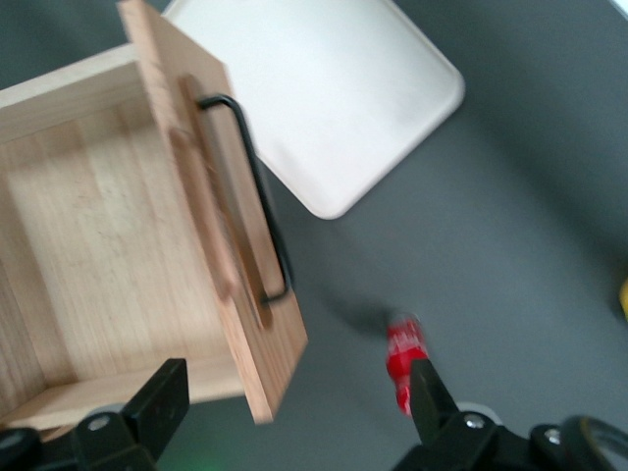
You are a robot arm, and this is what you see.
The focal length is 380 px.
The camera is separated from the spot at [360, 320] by 22.8 inches.
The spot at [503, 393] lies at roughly 22.0 inches from the camera.
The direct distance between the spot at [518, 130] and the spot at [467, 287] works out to 8.8 inches.
